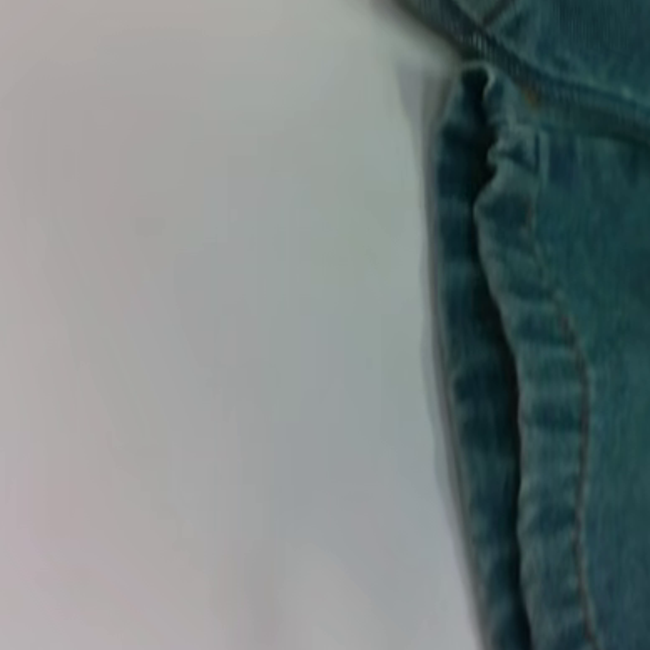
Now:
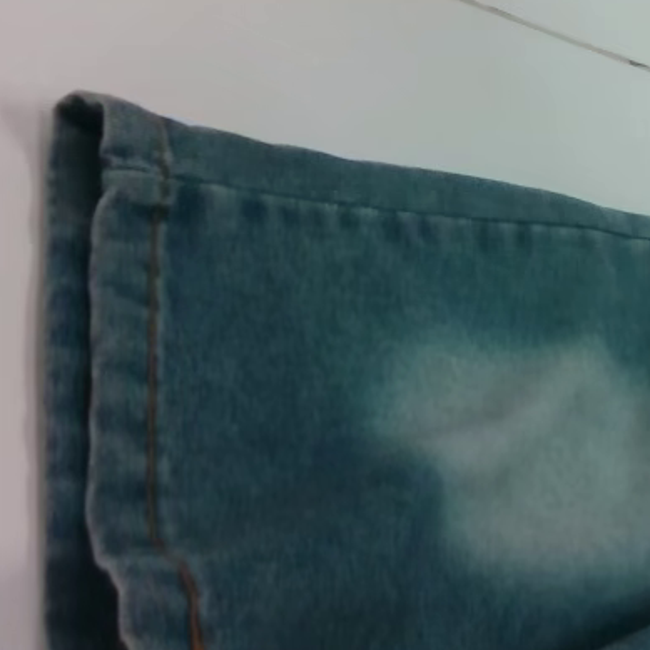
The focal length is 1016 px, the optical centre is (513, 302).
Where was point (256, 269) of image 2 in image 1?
out of view
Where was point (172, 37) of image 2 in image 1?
out of view
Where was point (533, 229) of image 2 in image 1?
out of view
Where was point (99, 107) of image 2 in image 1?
out of view
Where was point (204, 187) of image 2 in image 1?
out of view
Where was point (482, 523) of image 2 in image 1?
out of view
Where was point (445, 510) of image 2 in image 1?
out of view
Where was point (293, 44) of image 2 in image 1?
out of view
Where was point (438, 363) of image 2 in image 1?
out of view
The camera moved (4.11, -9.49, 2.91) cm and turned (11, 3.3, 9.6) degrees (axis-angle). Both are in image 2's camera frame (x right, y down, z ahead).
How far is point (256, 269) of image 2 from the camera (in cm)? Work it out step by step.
Same point in image 1: out of view, so can't triangulate
Estimated depth ≈ 28.8 cm
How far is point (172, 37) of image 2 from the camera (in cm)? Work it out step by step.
Same point in image 1: out of view, so can't triangulate
Estimated depth ≈ 32.4 cm
